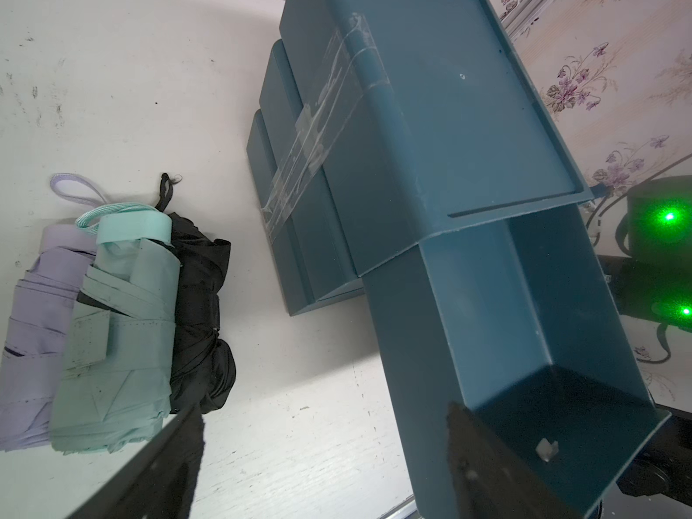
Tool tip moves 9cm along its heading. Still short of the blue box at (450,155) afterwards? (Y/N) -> Y
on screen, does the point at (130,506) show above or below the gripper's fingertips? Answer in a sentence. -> In the image, the point at (130,506) is below the gripper's fingertips.
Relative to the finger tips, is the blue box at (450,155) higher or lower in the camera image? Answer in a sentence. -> The blue box at (450,155) is higher in the camera image.
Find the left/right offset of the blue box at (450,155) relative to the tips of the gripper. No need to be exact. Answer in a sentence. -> With respect to the gripper tips, the lateral displacement of the blue box at (450,155) is 3in to the right.
